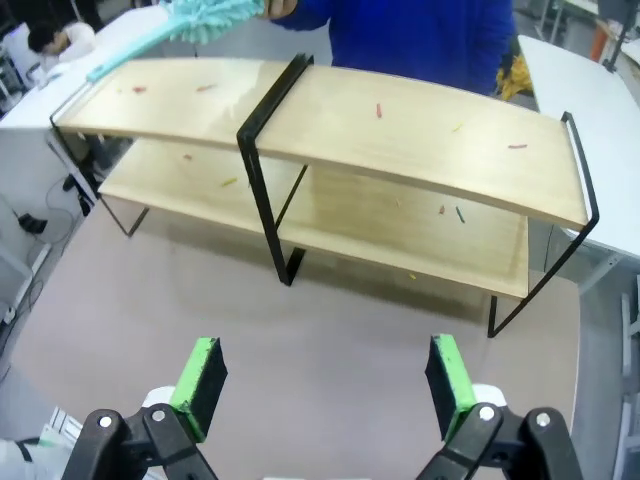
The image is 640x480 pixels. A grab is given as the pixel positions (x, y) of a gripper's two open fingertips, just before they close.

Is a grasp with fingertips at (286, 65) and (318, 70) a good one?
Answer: No

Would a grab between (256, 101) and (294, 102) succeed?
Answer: Yes

